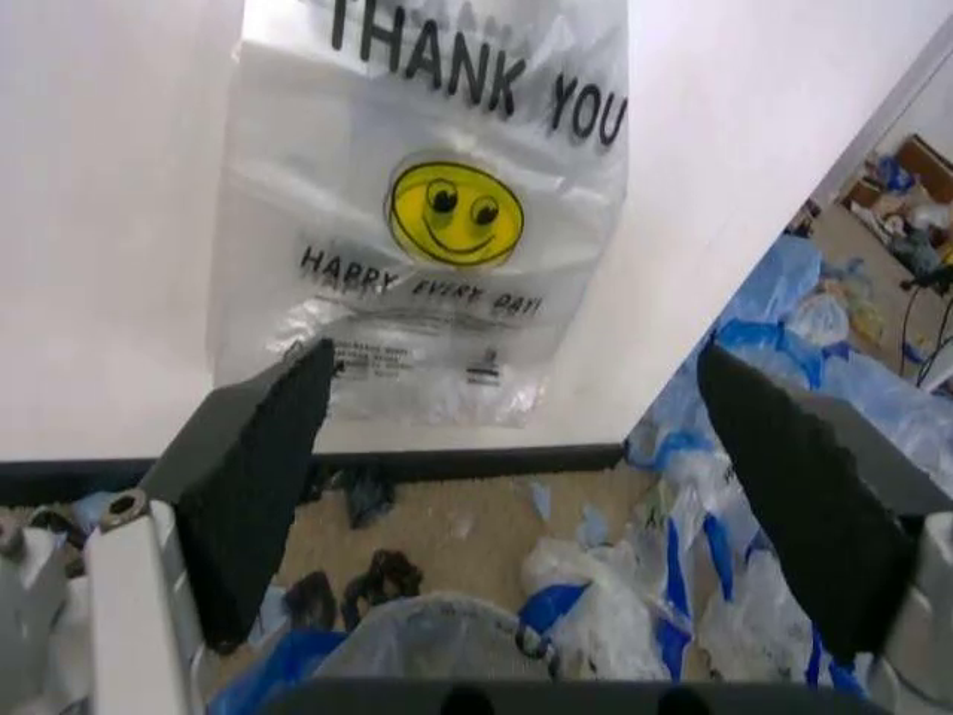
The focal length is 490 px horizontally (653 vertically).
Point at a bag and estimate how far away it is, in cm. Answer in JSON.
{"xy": [425, 175], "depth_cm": 34.5}
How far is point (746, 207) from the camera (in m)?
0.587
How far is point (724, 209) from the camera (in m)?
0.574
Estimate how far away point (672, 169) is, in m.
0.503
